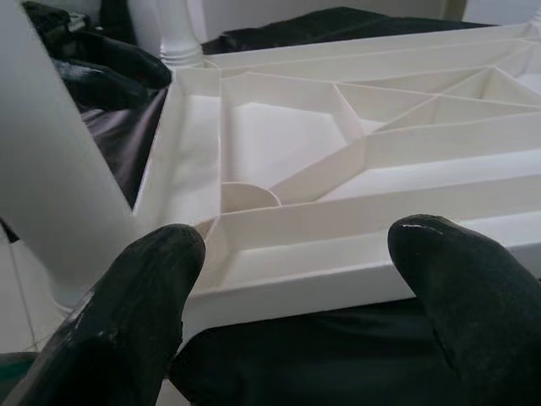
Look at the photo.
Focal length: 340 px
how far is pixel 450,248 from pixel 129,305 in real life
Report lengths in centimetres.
Somewhere around 6.9 centimetres.

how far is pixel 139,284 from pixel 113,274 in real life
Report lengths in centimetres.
Somewhere around 0.7 centimetres.

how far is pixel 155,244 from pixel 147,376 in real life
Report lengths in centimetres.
Somewhere around 2.8 centimetres.

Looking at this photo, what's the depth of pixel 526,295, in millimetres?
Estimated at 61 millimetres.

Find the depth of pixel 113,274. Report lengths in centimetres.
Its depth is about 6.9 centimetres.

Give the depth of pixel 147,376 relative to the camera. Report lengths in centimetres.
I'd estimate 6.6 centimetres.

